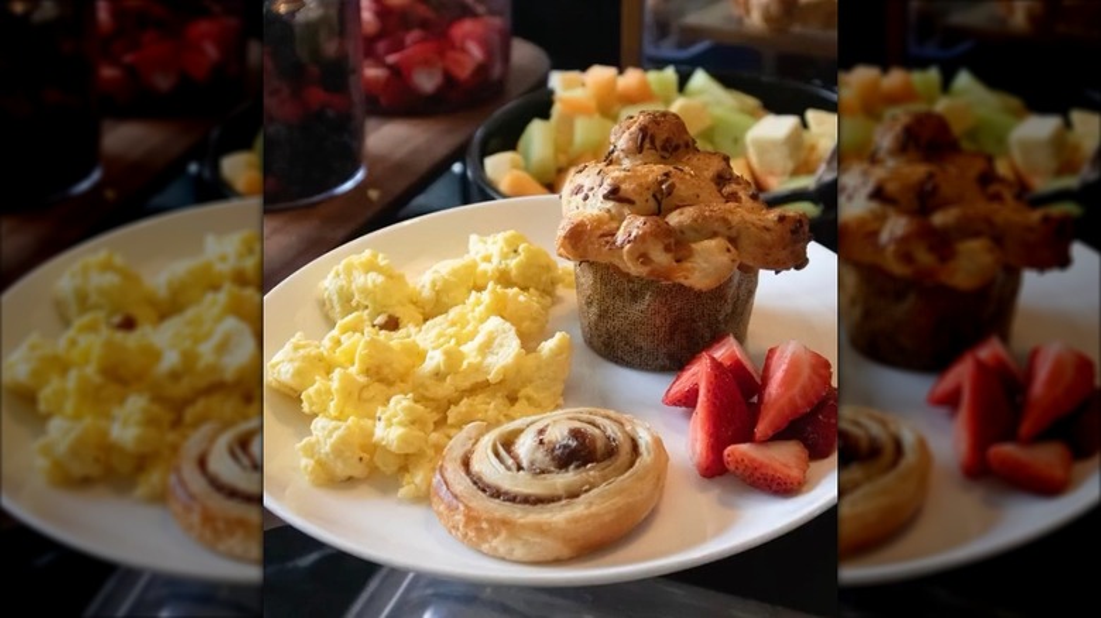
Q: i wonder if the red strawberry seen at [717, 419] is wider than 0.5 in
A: Yes.
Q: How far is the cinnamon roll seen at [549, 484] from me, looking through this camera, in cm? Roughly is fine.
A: Around 73 cm.
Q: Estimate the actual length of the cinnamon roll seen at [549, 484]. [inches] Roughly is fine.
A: Around 4 in.
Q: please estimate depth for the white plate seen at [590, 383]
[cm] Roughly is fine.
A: Around 77 cm.
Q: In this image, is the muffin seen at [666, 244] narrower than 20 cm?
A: Yes.
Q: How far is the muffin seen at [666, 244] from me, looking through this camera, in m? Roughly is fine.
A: Around 0.74 m.
